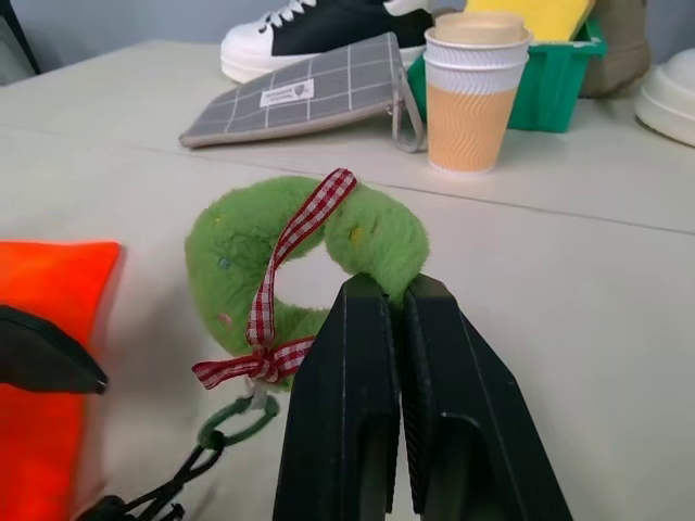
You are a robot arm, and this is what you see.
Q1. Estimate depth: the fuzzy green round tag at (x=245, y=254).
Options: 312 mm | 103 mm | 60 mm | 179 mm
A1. 103 mm

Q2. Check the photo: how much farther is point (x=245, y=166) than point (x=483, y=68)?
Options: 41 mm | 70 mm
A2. 70 mm

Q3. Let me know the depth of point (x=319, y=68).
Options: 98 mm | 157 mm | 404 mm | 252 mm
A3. 404 mm

